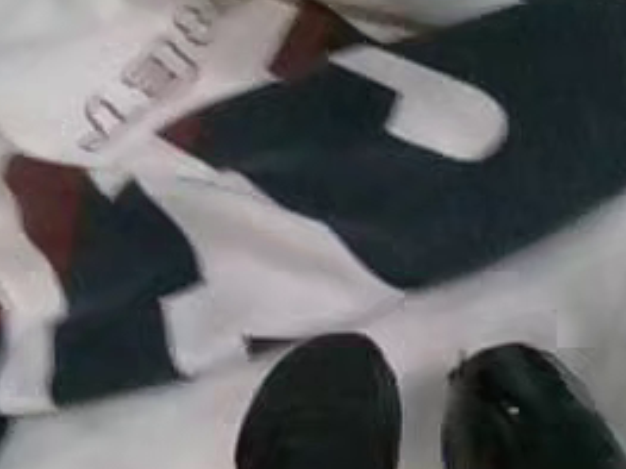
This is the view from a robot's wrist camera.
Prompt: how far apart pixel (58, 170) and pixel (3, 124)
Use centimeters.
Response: 4.1 centimeters

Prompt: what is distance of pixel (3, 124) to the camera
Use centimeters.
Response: 24.7 centimeters

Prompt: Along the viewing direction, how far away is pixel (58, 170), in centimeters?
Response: 21.5 centimeters

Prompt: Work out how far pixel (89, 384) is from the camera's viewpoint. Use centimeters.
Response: 18.0 centimeters

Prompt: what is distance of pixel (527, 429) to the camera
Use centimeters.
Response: 7.7 centimeters

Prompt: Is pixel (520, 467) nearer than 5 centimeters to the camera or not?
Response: nope

